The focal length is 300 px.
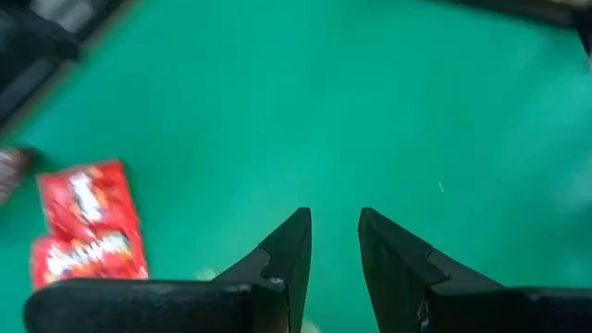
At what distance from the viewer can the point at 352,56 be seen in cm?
43.6

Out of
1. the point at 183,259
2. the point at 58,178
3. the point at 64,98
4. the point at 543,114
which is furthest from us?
the point at 543,114

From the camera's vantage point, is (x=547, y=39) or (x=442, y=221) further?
(x=547, y=39)

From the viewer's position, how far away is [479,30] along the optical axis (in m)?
0.500

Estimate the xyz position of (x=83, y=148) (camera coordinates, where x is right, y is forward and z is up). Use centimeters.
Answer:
(-23.3, 32.2, 2.3)

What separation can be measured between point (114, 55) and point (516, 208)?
0.531 metres

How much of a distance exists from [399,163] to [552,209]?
180 millimetres

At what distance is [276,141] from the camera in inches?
13.75

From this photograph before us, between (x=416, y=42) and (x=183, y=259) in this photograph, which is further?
(x=416, y=42)

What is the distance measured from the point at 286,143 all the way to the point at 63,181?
0.230m

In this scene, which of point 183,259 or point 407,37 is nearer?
point 183,259

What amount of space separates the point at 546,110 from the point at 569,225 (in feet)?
0.580

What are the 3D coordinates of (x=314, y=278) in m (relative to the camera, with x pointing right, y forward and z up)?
(0.015, 0.276, -0.101)

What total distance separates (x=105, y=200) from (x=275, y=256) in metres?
0.287

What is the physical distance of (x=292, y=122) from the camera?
0.366 metres

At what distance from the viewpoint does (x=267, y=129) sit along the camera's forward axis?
357 mm

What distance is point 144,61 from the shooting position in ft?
1.296

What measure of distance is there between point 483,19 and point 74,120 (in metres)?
0.639

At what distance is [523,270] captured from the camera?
29.8cm

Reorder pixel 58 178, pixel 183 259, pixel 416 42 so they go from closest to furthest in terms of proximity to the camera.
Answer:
1. pixel 183 259
2. pixel 58 178
3. pixel 416 42

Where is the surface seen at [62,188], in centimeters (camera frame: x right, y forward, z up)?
(-23.3, 29.2, -1.9)

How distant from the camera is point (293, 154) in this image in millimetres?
342

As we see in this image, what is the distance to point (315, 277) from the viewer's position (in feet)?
0.908
